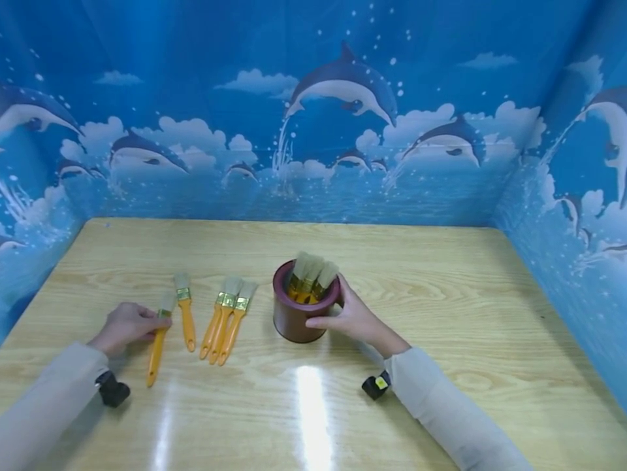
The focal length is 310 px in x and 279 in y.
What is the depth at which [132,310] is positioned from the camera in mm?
476

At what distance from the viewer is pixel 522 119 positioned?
58.6 centimetres

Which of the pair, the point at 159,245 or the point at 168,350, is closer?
the point at 168,350

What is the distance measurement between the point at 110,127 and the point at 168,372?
488mm

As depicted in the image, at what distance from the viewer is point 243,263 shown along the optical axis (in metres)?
0.650

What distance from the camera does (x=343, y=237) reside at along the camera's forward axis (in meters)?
0.738

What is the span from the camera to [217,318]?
1.796ft

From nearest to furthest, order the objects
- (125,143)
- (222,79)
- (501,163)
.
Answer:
(222,79), (125,143), (501,163)

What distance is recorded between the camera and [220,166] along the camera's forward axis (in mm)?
625

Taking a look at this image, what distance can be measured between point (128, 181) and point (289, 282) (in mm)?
436

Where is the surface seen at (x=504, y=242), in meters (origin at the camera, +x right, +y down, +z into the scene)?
(0.441, 0.019, 0.768)

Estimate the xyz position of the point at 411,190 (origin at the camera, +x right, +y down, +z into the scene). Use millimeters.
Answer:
(208, -107, 689)

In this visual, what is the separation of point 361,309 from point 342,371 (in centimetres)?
13.0

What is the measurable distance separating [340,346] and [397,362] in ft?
0.452

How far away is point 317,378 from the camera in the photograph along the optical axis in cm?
50.0

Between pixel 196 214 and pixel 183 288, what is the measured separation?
21.8 centimetres

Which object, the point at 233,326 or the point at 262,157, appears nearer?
the point at 233,326

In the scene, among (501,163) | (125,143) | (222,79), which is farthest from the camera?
(501,163)

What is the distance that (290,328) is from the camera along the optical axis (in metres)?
0.528

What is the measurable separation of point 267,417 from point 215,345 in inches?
5.81

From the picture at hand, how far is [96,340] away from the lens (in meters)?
0.401

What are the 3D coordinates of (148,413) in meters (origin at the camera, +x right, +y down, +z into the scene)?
(-0.242, 0.290, 0.434)
